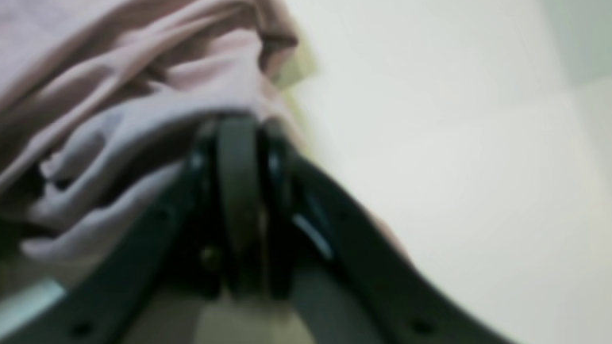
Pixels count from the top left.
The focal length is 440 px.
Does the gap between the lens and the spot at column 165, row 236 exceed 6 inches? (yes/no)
no

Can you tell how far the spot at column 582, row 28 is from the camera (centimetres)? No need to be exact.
36 centimetres

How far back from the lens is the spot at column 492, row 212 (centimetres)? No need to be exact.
28 centimetres

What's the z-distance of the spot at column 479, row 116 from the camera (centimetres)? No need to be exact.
31 centimetres

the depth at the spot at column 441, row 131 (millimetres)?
301 millimetres

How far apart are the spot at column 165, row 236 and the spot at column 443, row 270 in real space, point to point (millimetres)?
216 millimetres

